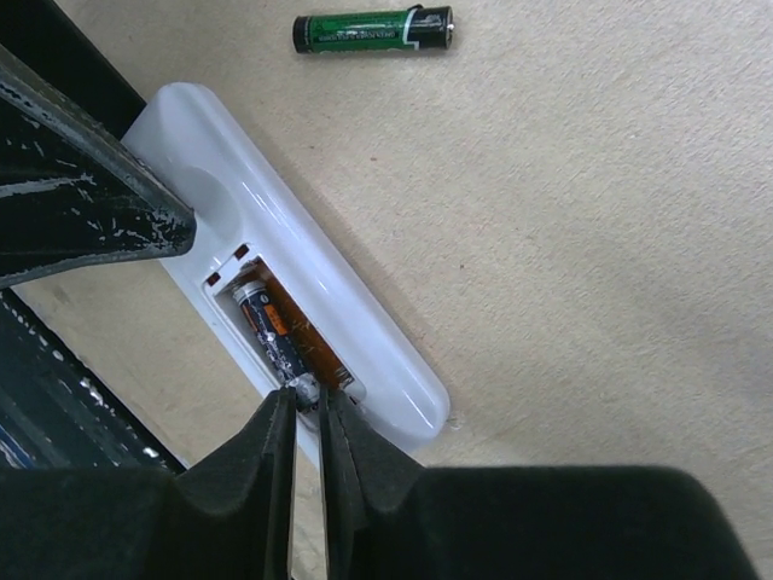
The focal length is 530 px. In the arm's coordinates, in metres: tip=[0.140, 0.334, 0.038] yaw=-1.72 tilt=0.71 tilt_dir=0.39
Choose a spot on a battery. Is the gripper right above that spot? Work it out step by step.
Battery: pixel (413, 29)
Where the gripper would land: (313, 385)
Error right in the image ≈ 0.022 m
Error up in the image ≈ 0.095 m
Image right, in the arm's axes = (cos(yaw), sin(yaw)) = (cos(-1.72), sin(-1.72)) = (-0.149, -0.989)
Image up, in the arm's axes = (-sin(yaw), cos(yaw)) = (0.989, -0.149)
Move = error right × image right + error up × image up = 0.022 × (-0.149, -0.989) + 0.095 × (0.989, -0.149) = (0.091, -0.036) m
Target = tip + move = (0.140, 0.334) + (0.091, -0.036) = (0.231, 0.298) m
Length of the move = √(0.091² + (-0.036)²) = 0.098 m
Lined up (within 0.02 m)? 0.098 ≥ 0.02, so no
